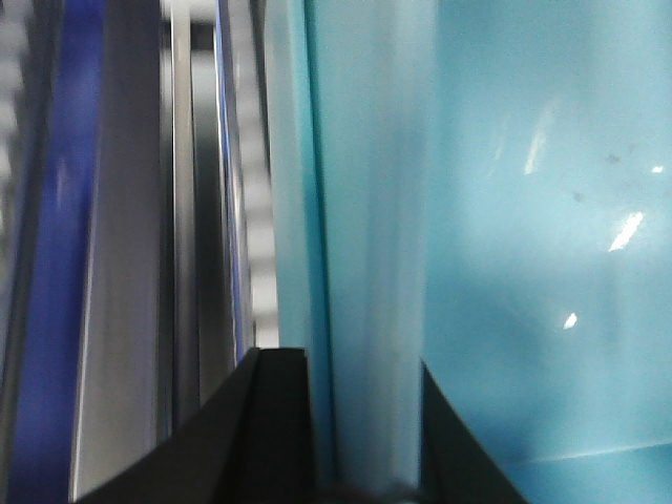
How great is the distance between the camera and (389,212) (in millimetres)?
73

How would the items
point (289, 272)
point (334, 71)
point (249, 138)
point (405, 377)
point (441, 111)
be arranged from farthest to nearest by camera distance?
point (249, 138) > point (441, 111) > point (289, 272) > point (334, 71) > point (405, 377)

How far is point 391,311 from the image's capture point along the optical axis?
75 mm

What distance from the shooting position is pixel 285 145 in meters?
0.120

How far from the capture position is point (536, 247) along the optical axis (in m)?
0.202

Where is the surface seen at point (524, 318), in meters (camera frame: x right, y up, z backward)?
(0.079, -0.035, -0.202)

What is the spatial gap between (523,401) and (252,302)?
0.497ft

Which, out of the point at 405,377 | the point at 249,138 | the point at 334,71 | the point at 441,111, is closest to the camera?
the point at 405,377

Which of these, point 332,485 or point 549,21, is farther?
point 549,21

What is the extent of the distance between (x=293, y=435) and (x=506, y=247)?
146mm

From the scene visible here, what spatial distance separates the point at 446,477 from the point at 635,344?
0.576ft

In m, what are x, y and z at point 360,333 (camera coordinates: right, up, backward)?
(0.006, -0.016, -0.081)

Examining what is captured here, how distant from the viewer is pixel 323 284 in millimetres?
101

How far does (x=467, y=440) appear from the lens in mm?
75

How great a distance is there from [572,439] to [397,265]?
0.169 metres

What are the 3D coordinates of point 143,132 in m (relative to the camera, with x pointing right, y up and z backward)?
(-0.110, 0.060, -0.323)

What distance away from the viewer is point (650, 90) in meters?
0.205

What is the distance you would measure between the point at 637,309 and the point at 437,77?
0.396ft

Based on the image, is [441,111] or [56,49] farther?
[56,49]

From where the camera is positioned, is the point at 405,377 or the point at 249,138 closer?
the point at 405,377

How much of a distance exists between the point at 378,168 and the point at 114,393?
0.718ft

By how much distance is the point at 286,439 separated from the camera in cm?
7.7

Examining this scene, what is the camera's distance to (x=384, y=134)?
0.070 meters
